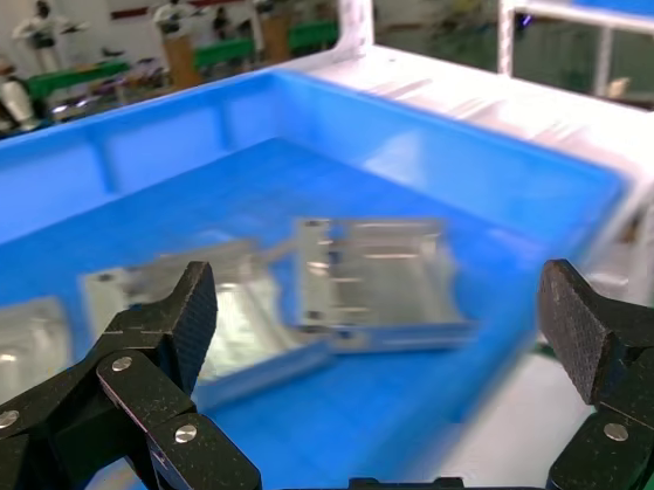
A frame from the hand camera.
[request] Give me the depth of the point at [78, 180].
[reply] 421 millimeters
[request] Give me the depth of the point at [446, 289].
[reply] 325 millimeters
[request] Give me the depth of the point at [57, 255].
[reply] 383 millimeters
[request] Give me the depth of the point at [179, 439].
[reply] 86 millimeters
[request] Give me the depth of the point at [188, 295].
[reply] 134 millimeters
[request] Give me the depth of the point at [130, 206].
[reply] 441 millimeters
